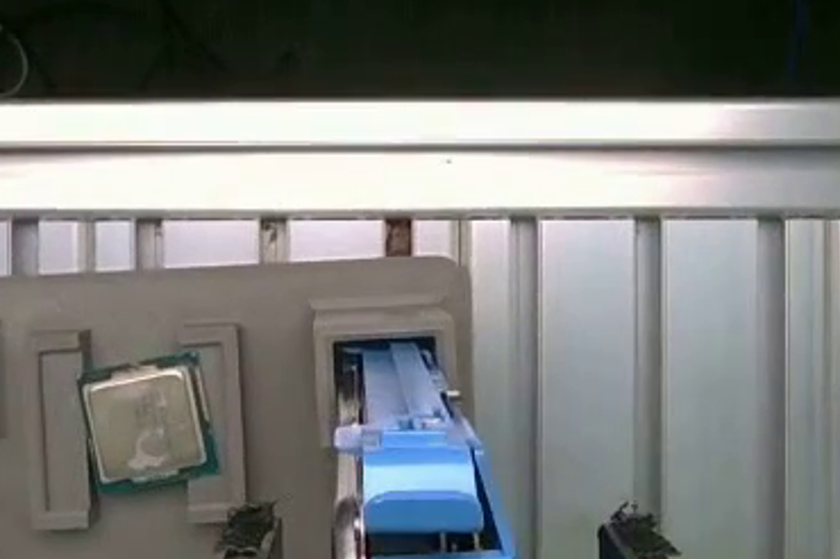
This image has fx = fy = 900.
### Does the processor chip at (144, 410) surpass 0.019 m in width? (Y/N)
Y.

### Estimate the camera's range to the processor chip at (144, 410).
264 mm.

